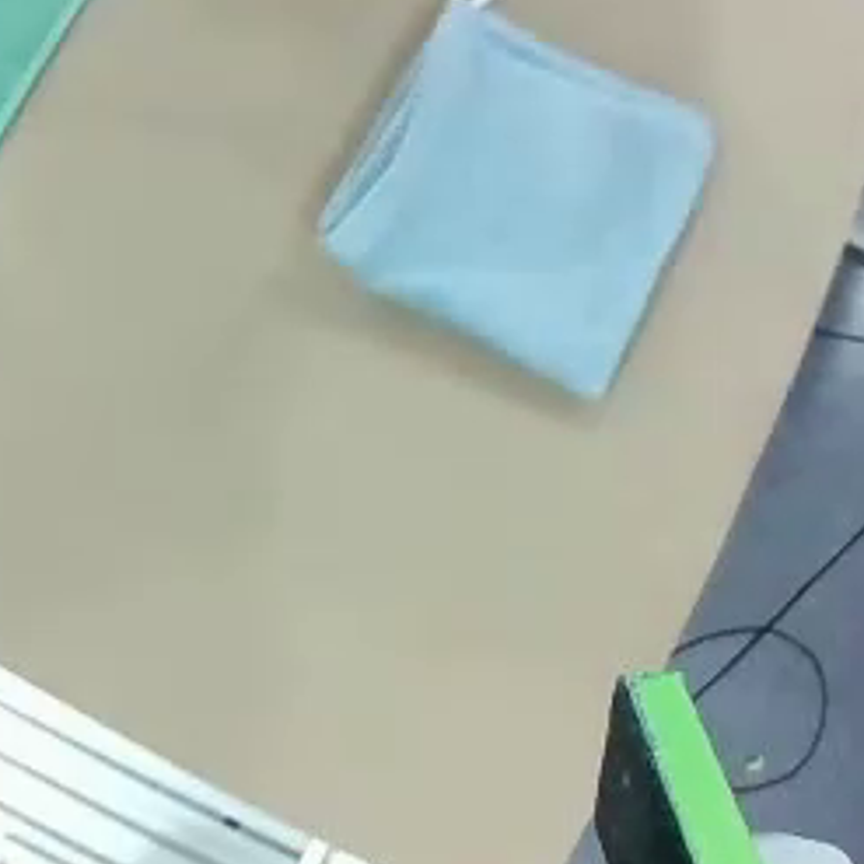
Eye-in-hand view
Operator: Could you tell me the width of the blue-grey towel? Roughly is fine. Say it as you would aloud.
Robot: Seventeen centimetres.
Operator: Please report the distance between the lens and the blue-grey towel. Roughly is fine. Say it as you would aloud.
Robot: Sixty-six centimetres.
